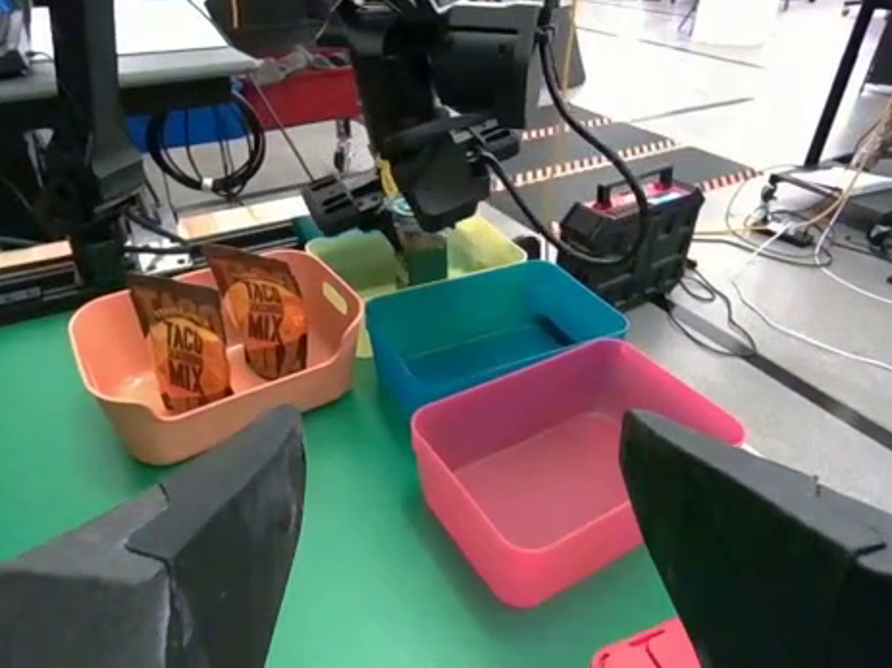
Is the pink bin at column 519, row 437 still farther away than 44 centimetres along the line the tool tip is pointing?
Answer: no
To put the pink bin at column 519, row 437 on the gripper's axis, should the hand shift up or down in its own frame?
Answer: down
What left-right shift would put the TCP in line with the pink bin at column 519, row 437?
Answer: right by 7.2 centimetres
